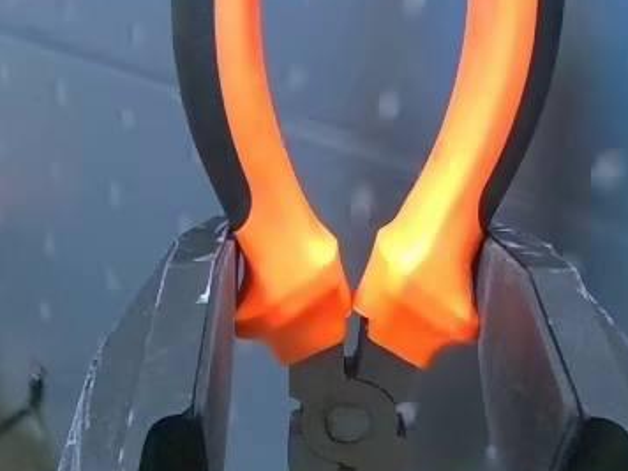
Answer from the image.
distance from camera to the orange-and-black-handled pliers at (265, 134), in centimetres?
9.4 cm

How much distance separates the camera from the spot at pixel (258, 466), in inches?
8.3 in

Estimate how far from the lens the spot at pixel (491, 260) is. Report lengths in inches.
3.9 in

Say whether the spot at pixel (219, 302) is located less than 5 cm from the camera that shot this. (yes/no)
no

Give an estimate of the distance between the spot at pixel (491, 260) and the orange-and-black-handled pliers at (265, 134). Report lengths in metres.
0.037 m

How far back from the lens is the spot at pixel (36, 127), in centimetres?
21.8 cm

